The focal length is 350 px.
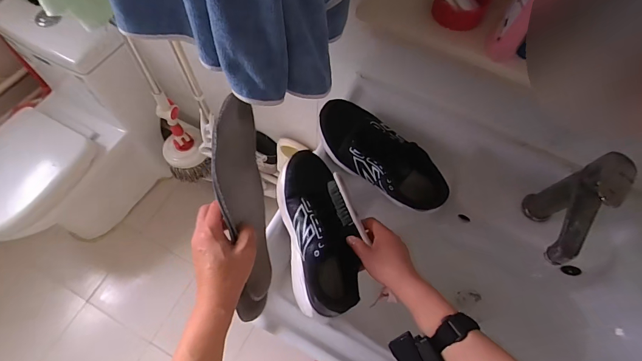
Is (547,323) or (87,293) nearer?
(547,323)

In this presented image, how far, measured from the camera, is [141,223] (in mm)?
1568

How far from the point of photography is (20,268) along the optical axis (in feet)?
4.776

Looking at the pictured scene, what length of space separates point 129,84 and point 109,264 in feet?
2.724

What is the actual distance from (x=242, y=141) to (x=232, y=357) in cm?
109.1

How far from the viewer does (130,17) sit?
15.25 inches

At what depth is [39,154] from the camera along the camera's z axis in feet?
4.179

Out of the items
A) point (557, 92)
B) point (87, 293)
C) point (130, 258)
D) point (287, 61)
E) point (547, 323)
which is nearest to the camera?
point (287, 61)

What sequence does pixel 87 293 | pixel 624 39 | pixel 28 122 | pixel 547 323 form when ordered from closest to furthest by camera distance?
pixel 624 39
pixel 547 323
pixel 28 122
pixel 87 293

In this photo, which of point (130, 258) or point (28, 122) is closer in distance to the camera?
point (28, 122)

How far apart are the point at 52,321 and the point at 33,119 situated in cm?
80.4

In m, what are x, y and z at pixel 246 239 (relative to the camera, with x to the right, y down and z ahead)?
(-0.086, 0.068, 0.401)

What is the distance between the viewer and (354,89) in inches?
26.25

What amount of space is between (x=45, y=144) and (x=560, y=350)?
5.562ft

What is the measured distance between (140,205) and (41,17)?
782mm

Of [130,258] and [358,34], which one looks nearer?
[358,34]

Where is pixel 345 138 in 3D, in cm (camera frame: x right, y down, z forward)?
(4.3, -7.4, 62.1)

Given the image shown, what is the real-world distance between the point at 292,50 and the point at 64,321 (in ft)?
5.260

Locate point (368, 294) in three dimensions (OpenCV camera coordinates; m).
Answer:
(0.097, 0.234, 0.715)

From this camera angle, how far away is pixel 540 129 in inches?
26.09

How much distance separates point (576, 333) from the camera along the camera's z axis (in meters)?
0.703

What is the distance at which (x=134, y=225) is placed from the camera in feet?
5.114

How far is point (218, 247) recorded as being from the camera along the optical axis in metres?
0.380
